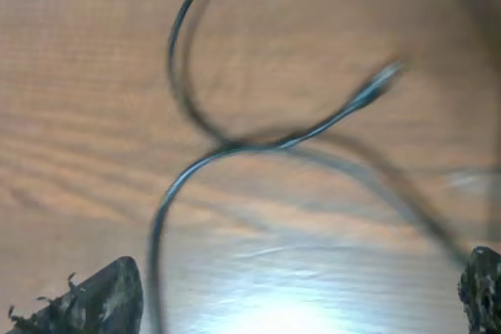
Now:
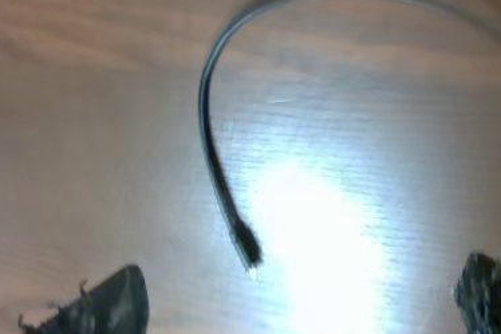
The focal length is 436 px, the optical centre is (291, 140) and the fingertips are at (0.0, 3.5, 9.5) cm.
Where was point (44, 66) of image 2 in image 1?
[47, 214]
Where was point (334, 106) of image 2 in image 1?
[285, 263]
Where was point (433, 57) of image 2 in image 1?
[364, 224]
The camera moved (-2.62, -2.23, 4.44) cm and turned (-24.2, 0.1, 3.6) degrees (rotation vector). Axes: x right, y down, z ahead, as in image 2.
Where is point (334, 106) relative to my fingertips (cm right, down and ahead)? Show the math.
Same point in image 1: (285, 263)
Lens distortion: small
With the camera's turn undone = (285, 263) rotated by (24.2, -0.1, -3.6) degrees = (286, 76)
Parallax in x = 286 - 334 = -48 px
Pixels from centre = 286 - 291 = -5 px
Depth = (focal length * move right - pixels from centre * move ahead) / parallax = (436 * (-2.62) - (-5) * 4.44) / (-48) = (-1142.32 - (-22.2)) / (-48) = -1120.12 / (-48) = 23.3 cm
Right of the camera = (x - centre x) * depth / focal length = (334 - 291) * 23.3 / 436 = 2.3 cm
Down from the camera = (y - centre y) * depth / focal length = (106 - 140) * 23.3 / 436 = -1.8 cm
From the fingertips = (right, down, depth) - fingertips = (2.3, -1.8, 23.3) - (0.0, 3.5, 9.5) = (2.3, -5.3, 13.8) cm
If I closed now, would that point be between the fingertips? no
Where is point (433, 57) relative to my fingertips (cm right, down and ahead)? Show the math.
Same point in image 1: (364, 224)
Lens distortion: small
With the camera's turn undone = (364, 224) rotated by (24.2, -0.1, -3.6) degrees = (363, 32)
Parallax in x = 363 - 433 = -70 px
Pixels from centre = 363 - 291 = 72 px
Depth = (focal length * move right - pixels from centre * move ahead) / parallax = (436 * (-2.62) - 72 * 4.44) / (-70) = (-1142.32 - 319.68) / (-70) = -1462 / (-70) = 20.9 cm
Right of the camera = (x - centre x) * depth / focal length = (433 - 291) * 20.9 / 436 = 6.8 cm
Down from the camera = (y - centre y) * depth / focal length = (57 - 140) * 20.9 / 436 = -4.0 cm
From the fingertips = (right, down, depth) - fingertips = (6.8, -4.0, 20.9) - (0.0, 3.5, 9.5) = (6.8, -7.5, 11.4) cm
If I closed now, would that point be between the fingertips? no
